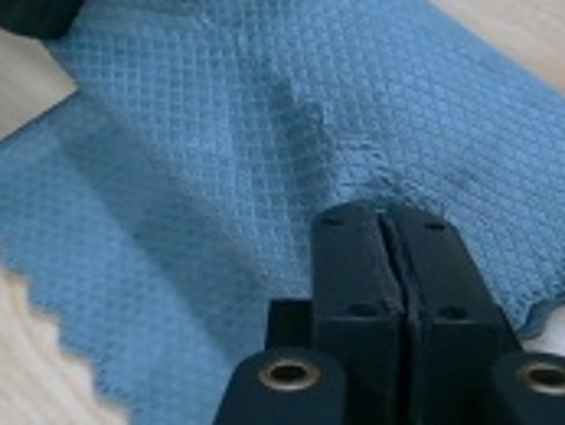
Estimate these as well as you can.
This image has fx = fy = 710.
**Question:** How far apart, point to point, are the surface at column 207, row 237 and the surface at column 360, row 191 (millimeters)?
**Answer:** About 47 mm

**Question:** How far apart are the surface at column 315, row 132 and the surface at column 217, row 132 in real space, point to point (millimeters)?
**Answer:** About 18 mm

**Question:** What is the distance between the camera and the surface at column 315, row 132 (millimeters)?
**Answer:** About 121 mm

